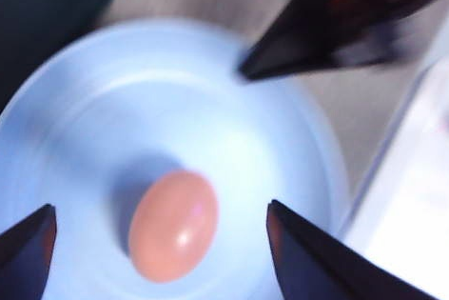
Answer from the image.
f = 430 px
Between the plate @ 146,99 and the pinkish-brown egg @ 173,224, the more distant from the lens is the plate.
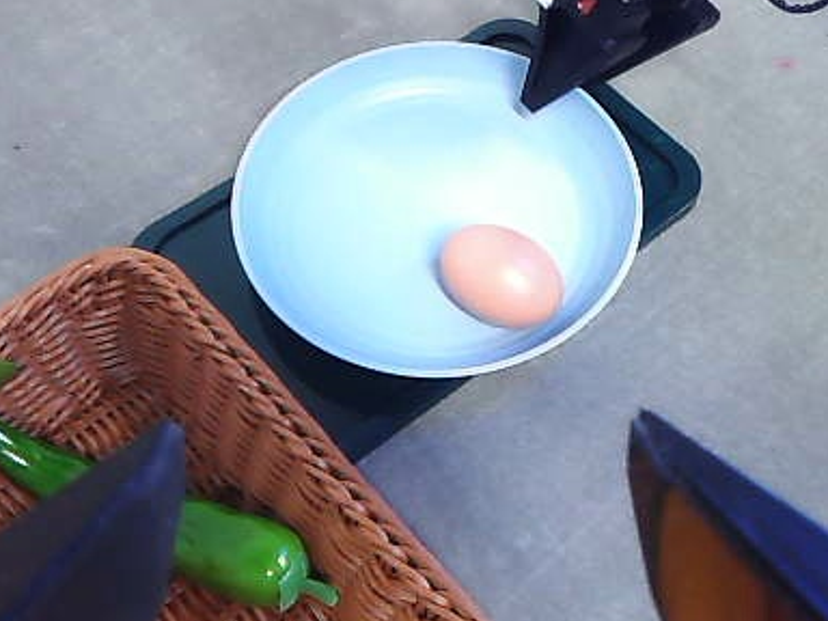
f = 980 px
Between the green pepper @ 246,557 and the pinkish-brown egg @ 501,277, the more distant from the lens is the pinkish-brown egg.
